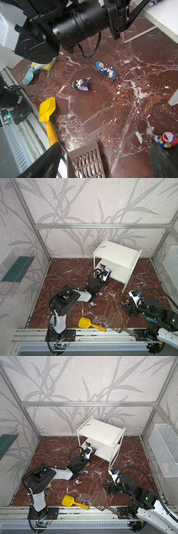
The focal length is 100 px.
Suppose you drive the end effector forward by 73 cm. Would you still come up short of the blue-headed figurine located at [100, 65]?
A: Yes B: No
B
Report the distance the red-headed blue figurine located at [168, 139] lies ahead of the fingertips along the gripper's heading.
A: 15 cm B: 9 cm C: 5 cm
B
How far forward of the tool tip is the grey-headed figurine located at [113, 75], along the tool axis?
A: 12 cm B: 25 cm C: 5 cm D: 2 cm
B
Quick one: lateral offset from the jaws to the grey-headed figurine located at [113, 75]?
A: right 4 cm B: left 4 cm
A
